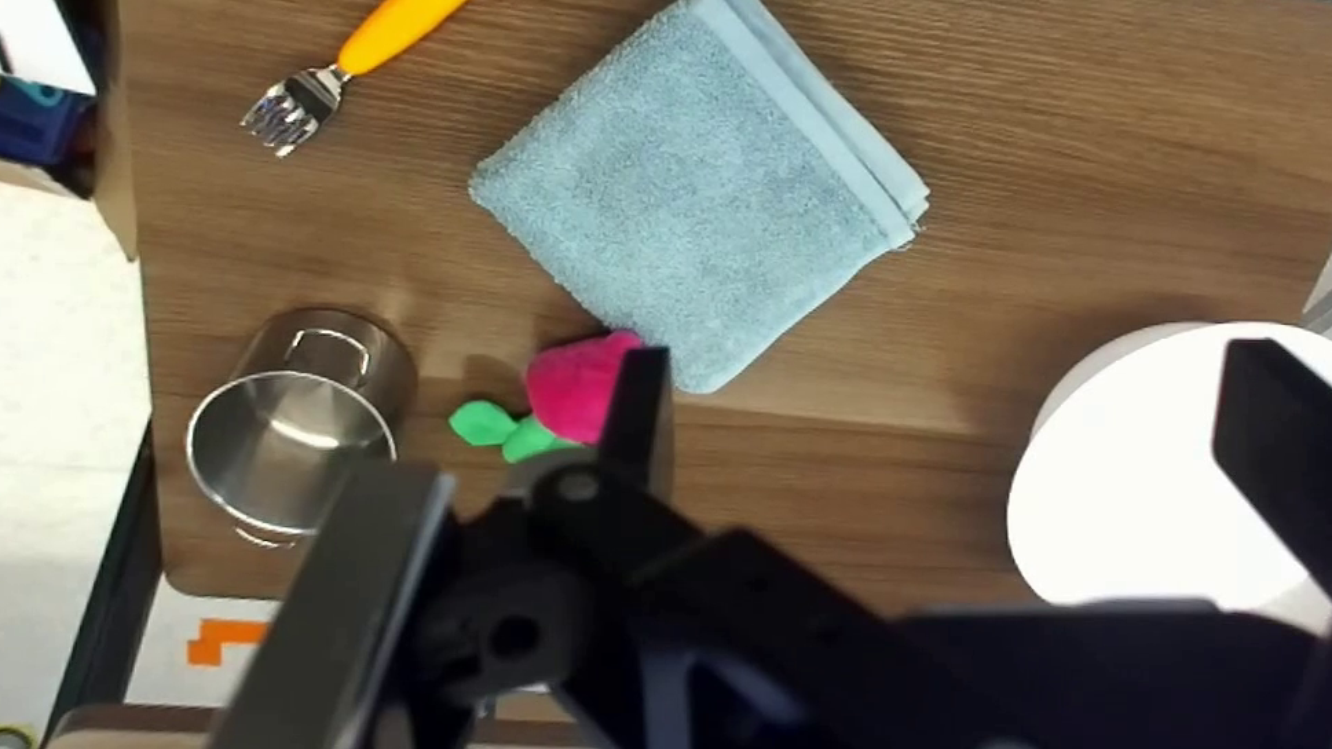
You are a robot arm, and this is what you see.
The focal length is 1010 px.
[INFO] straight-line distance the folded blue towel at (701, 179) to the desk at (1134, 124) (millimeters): 225
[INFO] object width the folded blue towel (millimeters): 170
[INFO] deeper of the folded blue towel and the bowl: bowl
